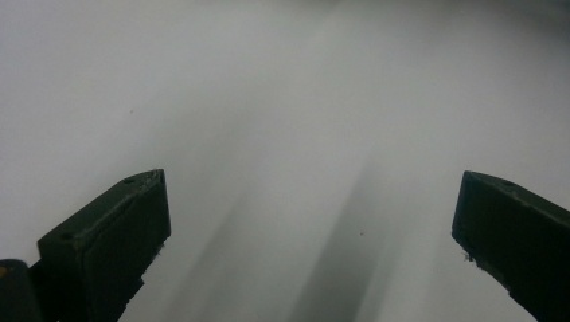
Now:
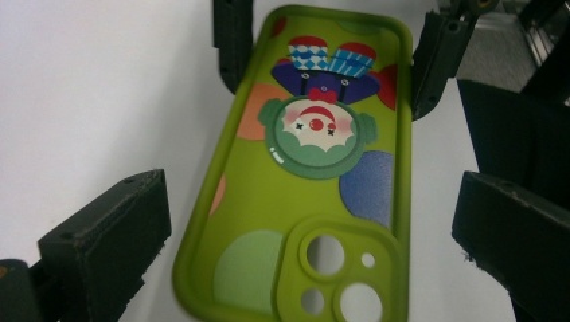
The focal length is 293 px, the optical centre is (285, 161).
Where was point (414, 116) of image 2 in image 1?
moved
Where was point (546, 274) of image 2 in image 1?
on the gripper
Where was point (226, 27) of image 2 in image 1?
moved
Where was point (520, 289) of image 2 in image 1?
on the gripper
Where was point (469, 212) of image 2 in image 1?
on the gripper
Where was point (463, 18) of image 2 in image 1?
moved
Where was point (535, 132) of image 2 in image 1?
out of view
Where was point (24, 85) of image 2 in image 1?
out of view
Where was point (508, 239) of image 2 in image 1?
on the gripper
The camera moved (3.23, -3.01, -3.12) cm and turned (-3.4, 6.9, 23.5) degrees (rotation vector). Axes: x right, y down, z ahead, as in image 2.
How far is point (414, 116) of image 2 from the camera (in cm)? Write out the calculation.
Match in image 1: it moved, so can't triangulate
Estimated depth: about 12.3 cm
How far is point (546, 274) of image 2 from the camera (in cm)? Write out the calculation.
Match in image 1: it moves with the camera, so can't triangulate
Estimated depth: about 6.5 cm
